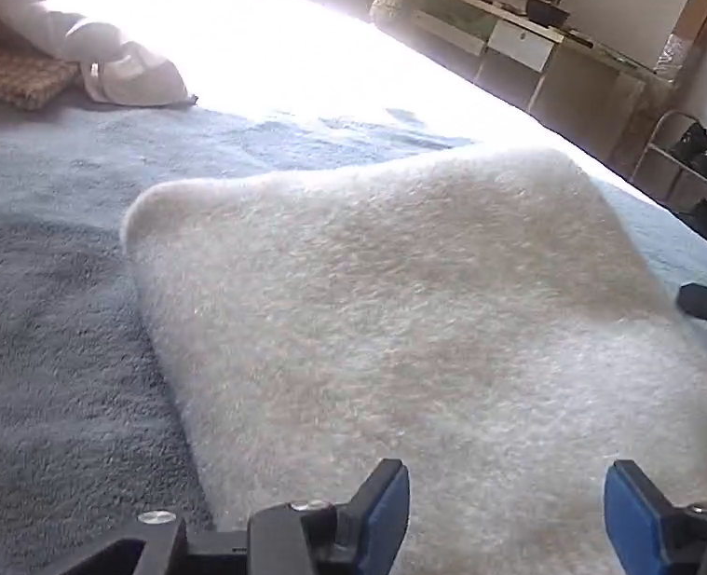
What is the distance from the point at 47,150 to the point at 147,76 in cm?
19.0

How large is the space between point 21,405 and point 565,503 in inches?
7.39

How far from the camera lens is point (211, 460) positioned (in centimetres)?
21.0

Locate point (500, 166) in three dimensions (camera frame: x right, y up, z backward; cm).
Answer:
(6.7, 5.7, -31.4)

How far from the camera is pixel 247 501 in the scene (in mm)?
194

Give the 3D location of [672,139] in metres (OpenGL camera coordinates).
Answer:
(0.943, 0.459, -1.903)

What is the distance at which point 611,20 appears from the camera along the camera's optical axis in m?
2.259

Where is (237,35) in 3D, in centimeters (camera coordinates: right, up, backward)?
(-18.4, 36.9, -98.1)

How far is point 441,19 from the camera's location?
233.1cm

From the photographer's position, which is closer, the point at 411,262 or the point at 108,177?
the point at 411,262

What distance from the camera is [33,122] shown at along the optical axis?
1.533ft

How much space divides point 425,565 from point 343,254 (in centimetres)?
13.3

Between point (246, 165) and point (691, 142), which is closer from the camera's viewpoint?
point (246, 165)

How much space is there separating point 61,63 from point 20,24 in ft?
0.181

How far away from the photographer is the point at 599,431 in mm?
214

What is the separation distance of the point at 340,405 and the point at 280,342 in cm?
3.4

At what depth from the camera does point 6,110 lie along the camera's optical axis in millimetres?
477

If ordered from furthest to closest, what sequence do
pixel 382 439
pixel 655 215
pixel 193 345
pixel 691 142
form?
pixel 691 142 → pixel 655 215 → pixel 193 345 → pixel 382 439

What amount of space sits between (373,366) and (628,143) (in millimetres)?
2045

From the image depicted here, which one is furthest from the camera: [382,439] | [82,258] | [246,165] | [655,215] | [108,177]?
[655,215]

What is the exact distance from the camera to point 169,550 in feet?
0.302

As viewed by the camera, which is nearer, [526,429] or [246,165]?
[526,429]

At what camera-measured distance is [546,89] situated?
1.947m
